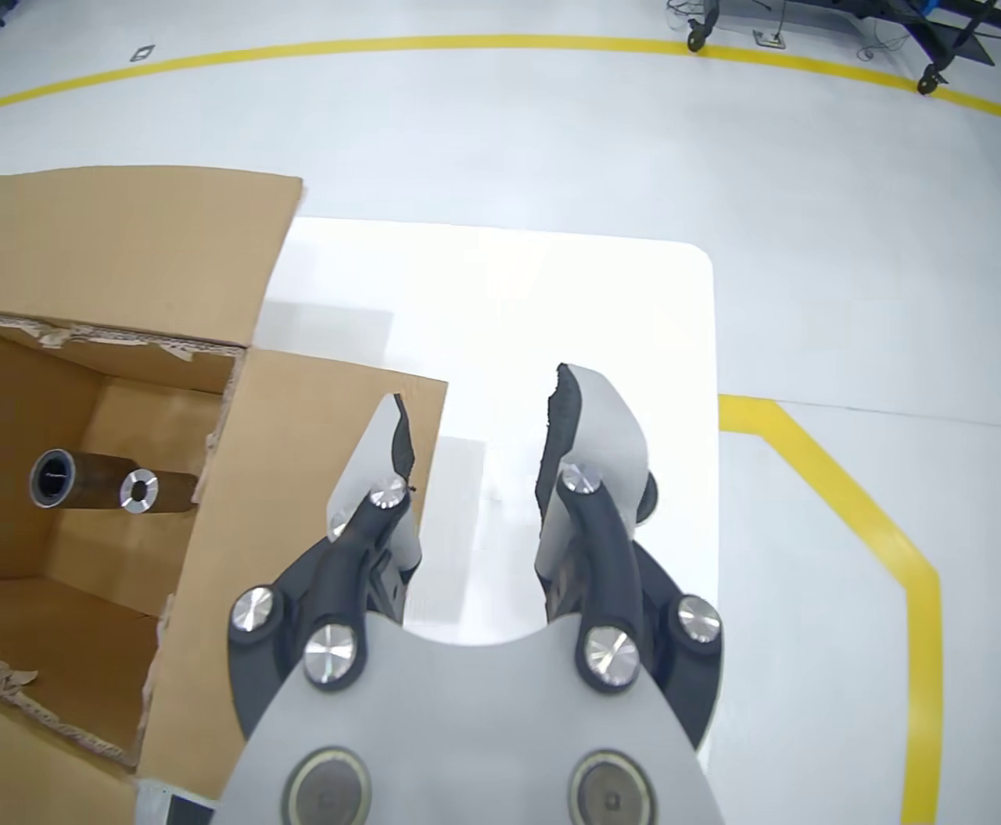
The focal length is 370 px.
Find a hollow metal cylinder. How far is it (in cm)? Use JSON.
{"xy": [147, 491], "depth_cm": 31.2}
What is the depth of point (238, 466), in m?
0.195
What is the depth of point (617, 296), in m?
0.385
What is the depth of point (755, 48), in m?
1.354
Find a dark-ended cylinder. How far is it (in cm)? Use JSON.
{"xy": [74, 480], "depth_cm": 28.8}
